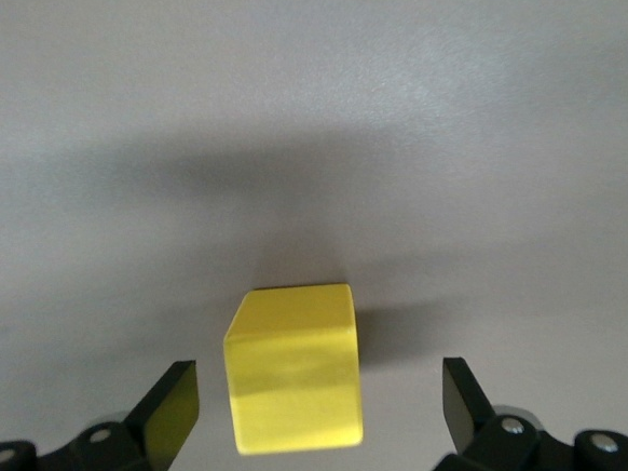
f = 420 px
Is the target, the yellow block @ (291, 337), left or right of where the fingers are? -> left
